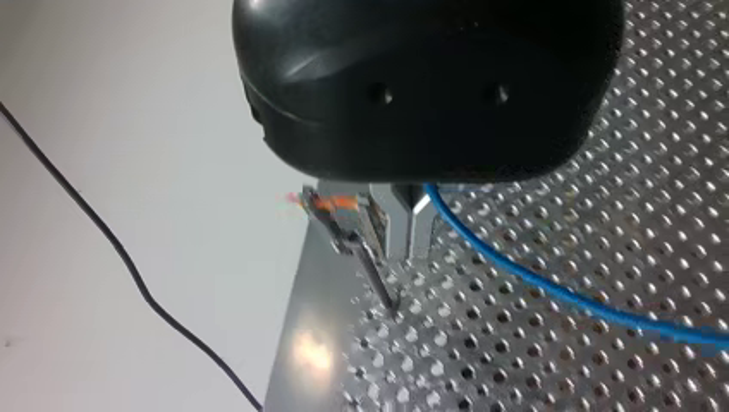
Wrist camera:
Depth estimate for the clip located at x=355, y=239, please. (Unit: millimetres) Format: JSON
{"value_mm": 262}
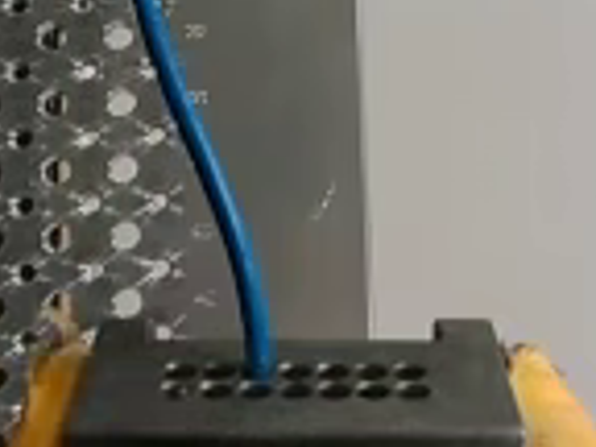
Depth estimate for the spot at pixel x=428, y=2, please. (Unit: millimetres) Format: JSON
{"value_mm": 386}
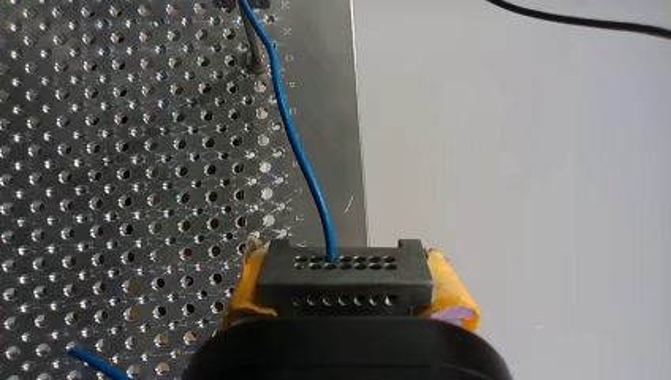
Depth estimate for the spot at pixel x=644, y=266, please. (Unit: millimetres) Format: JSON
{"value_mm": 382}
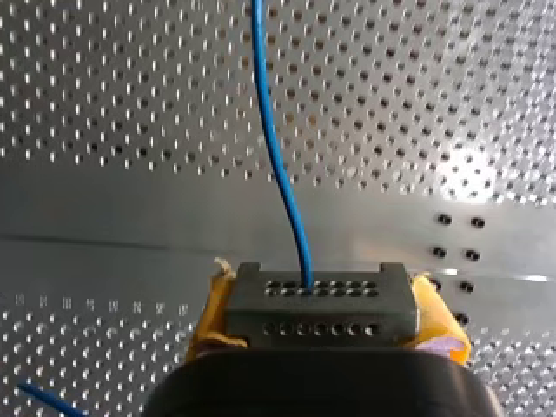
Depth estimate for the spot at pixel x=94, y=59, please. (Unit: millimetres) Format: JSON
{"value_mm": 438}
